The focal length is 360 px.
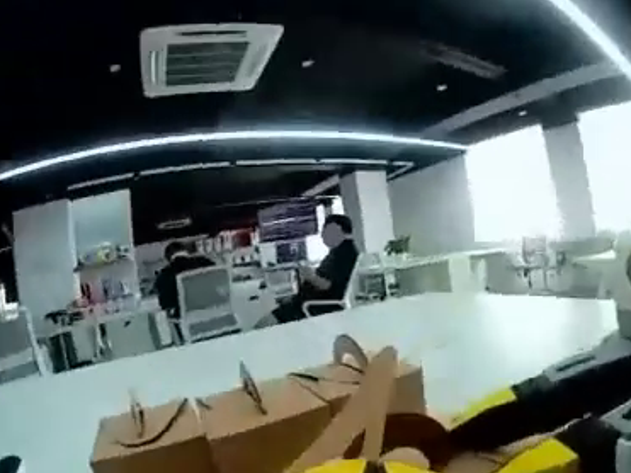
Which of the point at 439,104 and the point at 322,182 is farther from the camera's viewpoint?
the point at 322,182

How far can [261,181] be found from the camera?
5.912 m

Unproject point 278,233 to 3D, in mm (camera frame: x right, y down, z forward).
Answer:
(-358, -28, 3438)

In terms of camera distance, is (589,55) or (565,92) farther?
(565,92)

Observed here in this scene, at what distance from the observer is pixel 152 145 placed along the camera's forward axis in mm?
3537

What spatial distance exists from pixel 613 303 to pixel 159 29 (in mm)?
2493

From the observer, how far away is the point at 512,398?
0.153 metres

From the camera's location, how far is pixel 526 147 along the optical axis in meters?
4.131

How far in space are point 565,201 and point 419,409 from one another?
4561 millimetres

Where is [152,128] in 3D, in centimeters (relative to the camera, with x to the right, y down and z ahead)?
(-170.3, -116.6, 334.9)

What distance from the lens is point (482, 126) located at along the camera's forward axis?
4493 mm

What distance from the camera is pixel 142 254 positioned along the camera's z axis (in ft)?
16.684

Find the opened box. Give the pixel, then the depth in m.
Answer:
(449, 463), 0.147 m

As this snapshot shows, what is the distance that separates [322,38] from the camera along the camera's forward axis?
99.85 inches

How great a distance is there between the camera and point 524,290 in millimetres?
3921

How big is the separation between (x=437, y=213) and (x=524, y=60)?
307.0 centimetres

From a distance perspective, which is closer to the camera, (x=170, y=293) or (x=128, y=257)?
(x=170, y=293)

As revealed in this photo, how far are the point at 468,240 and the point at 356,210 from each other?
1916mm
